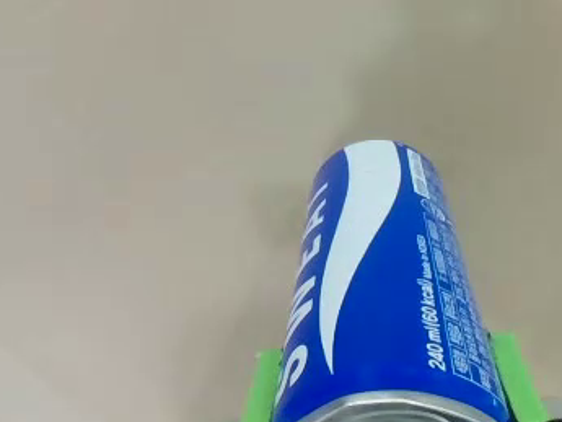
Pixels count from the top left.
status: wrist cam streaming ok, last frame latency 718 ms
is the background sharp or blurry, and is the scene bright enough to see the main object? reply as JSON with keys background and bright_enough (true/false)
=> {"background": "blurry", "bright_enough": true}
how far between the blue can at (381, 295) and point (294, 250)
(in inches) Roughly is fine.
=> 6 inches.
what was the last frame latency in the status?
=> The last frame latency was 718 ms.
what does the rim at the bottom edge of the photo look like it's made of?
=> silvery metal
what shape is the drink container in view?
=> cylinder, tapered at the end
